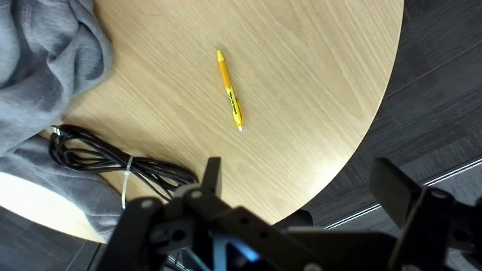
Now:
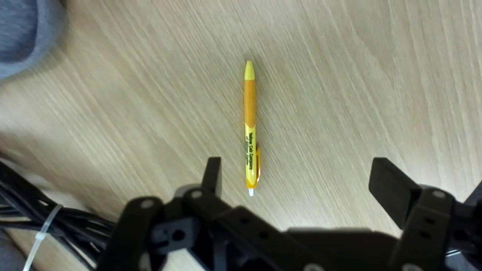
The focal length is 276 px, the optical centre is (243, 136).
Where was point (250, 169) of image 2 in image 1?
[236, 114]
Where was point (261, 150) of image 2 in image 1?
[240, 101]
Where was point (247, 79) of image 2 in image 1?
[219, 60]
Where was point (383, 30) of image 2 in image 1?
[291, 15]
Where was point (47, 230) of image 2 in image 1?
[129, 169]
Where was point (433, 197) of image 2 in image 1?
on the gripper
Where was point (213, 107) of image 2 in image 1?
[205, 81]
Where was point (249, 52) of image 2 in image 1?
[217, 44]
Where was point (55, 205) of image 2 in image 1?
[130, 156]
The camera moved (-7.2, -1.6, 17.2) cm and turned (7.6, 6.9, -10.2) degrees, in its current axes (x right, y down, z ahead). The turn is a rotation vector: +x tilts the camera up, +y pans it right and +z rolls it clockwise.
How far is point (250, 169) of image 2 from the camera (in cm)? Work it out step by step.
In image 1: (236, 114)
Lens distortion: small
With the camera's turn undone = (236, 114) rotated by (-7.6, -6.9, 10.2) degrees = (203, 147)
Disparity in x = 203 - 250 = -47 px
Pixels from centre = 203 - 243 = -40 px
Depth = (focal length * move right - pixels from centre * move ahead) / disparity = (276 * (-7.2) - (-40) * 17.2) / (-47) = (-1987.2 - (-688)) / (-47) = -1299.2 / (-47) = 27.6 cm
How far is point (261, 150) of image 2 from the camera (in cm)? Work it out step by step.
In image 1: (240, 101)
Lens distortion: small
With the camera's turn undone = (240, 101) rotated by (-7.6, -6.9, 10.2) degrees = (210, 135)
Disparity in x = 210 - 261 = -51 px
Pixels from centre = 210 - 243 = -33 px
Depth = (focal length * move right - pixels from centre * move ahead) / disparity = (276 * (-7.2) - (-33) * 17.2) / (-51) = (-1987.2 - (-567.6)) / (-51) = -1419.6 / (-51) = 27.8 cm
